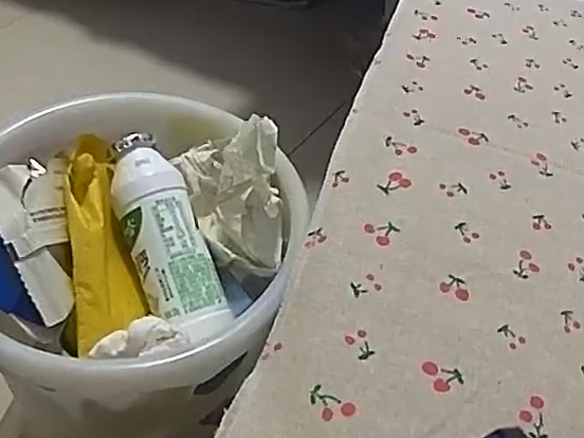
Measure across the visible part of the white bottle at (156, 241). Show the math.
Actual span ≈ 3.4 cm
Opposite edges: (129, 252), (198, 226)
Span in the image = √((198 − 129)² + (252 − 226)²) = 74 px
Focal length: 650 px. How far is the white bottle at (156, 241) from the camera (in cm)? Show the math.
Distance from the camera = focal length × actual span / span in the image = 650 × 3.4 / 74 = 29.9 cm
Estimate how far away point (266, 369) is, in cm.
24.1
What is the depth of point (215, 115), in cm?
35.6
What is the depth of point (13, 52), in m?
0.990
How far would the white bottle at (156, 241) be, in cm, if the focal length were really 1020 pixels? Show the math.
Distance from the camera = focal length × actual span / span in the image = 1020 × 3.4 / 74 = 46.9 cm
